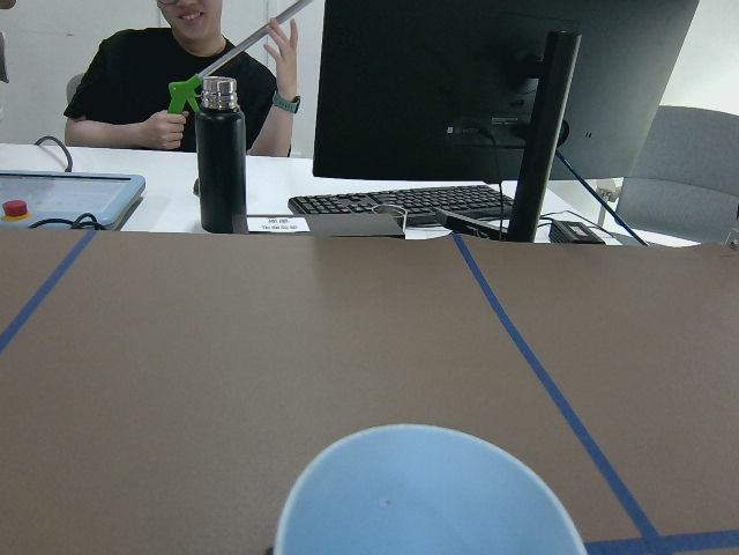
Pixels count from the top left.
### Please determine whether the point at x=425, y=147 is closer to the camera than the point at x=602, y=376.
No

